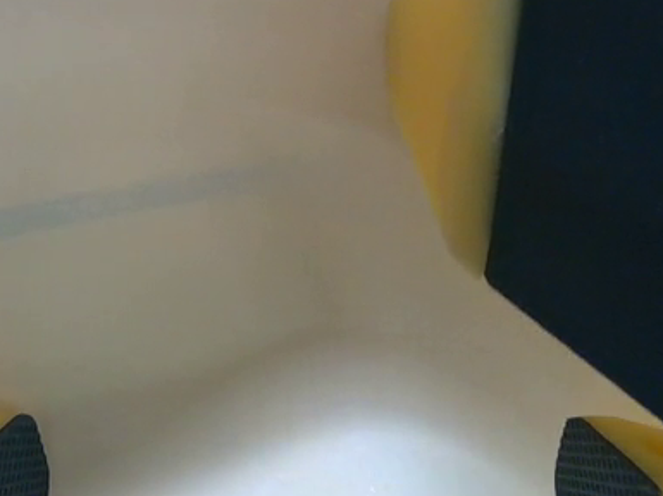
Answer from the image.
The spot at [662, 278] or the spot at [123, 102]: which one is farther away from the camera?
the spot at [123, 102]

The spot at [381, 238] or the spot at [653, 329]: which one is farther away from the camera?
the spot at [381, 238]

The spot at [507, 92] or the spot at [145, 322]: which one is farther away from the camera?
the spot at [145, 322]

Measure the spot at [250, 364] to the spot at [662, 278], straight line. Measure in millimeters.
66 millimeters

